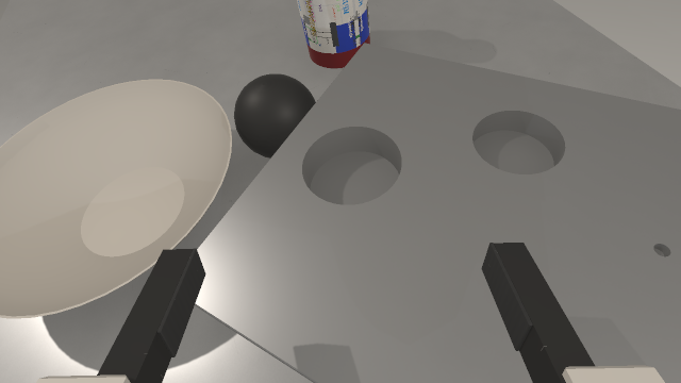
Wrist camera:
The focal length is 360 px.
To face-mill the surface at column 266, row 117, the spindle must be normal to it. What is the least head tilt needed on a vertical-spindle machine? approx. 47 degrees
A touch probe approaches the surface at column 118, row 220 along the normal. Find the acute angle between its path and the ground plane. approx. 90 degrees
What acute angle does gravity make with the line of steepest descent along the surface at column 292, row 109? approx. 41 degrees
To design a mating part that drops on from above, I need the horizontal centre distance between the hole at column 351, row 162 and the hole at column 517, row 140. approx. 85 mm
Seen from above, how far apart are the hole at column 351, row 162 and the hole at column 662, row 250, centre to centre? approx. 135 mm
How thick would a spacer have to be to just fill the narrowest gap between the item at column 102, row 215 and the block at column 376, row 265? approx. 15 mm
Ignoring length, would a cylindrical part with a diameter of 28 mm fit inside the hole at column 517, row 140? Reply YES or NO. YES
